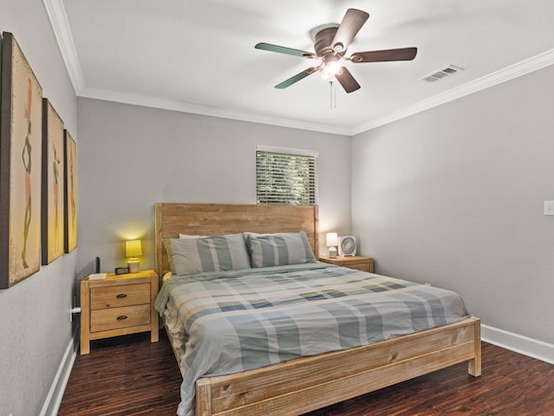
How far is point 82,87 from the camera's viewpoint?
330 centimetres

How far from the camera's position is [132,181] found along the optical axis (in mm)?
3592

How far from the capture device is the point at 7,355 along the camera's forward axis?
1.23 meters

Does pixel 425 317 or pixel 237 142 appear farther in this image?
pixel 237 142

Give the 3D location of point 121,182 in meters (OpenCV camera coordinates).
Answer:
(-1.65, -0.27, 3.54)

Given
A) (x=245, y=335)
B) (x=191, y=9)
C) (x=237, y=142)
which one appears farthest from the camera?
(x=237, y=142)

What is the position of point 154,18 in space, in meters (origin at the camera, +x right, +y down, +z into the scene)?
(-0.82, -1.26, 2.23)

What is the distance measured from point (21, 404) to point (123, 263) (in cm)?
222

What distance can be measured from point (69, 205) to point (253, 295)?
1.64m

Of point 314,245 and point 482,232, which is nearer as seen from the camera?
point 482,232

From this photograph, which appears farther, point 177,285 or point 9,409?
point 177,285

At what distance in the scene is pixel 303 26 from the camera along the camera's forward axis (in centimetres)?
230

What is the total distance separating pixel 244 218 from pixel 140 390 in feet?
7.22

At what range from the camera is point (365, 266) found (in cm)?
446

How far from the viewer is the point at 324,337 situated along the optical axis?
1.95m

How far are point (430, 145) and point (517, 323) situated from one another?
6.41 feet

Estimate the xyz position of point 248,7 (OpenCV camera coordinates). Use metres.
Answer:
(-0.18, -1.27, 2.10)

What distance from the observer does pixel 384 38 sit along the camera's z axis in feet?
8.05

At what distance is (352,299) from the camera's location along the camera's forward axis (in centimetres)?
230

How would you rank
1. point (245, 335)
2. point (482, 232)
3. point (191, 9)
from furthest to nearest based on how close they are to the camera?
point (482, 232) → point (191, 9) → point (245, 335)

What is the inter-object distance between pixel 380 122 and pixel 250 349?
3.63 m

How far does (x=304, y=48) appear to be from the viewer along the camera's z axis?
2605 mm

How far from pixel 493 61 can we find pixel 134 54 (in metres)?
2.99
